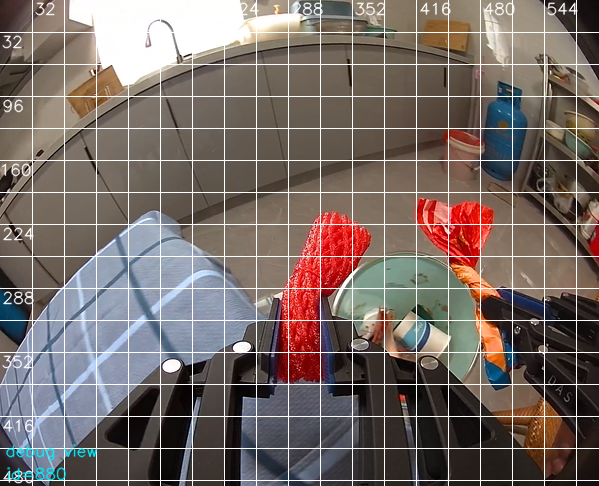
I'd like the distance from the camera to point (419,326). Around 30.4 centimeters.
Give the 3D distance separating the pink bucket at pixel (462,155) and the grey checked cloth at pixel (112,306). Around 148.1 centimeters.
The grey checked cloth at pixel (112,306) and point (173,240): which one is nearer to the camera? The grey checked cloth at pixel (112,306).
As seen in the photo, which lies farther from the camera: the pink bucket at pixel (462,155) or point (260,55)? The pink bucket at pixel (462,155).
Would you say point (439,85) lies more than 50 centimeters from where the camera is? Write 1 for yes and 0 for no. 1
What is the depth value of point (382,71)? Around 89.9 centimeters.
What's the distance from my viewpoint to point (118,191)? Around 81.7 centimeters.
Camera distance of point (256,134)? Around 94.4 centimeters.
